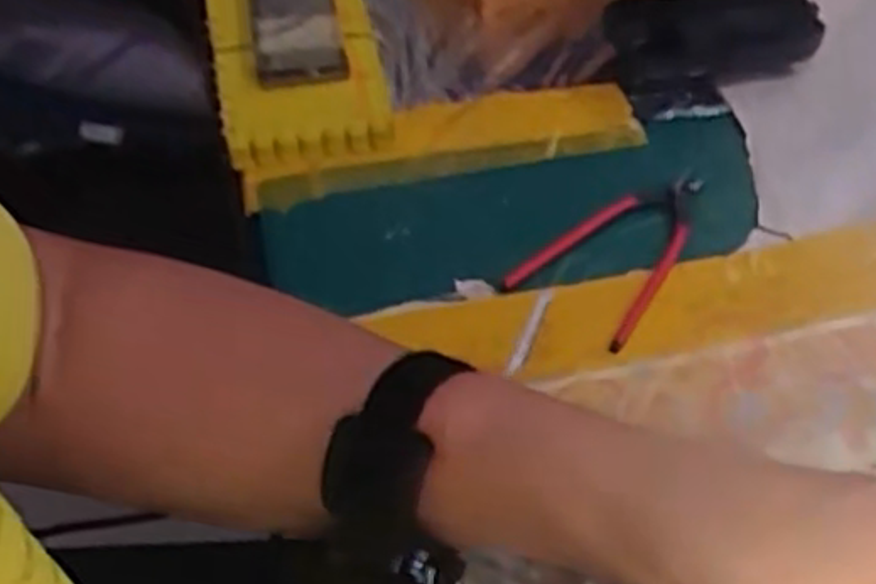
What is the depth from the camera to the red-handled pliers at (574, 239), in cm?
51.2
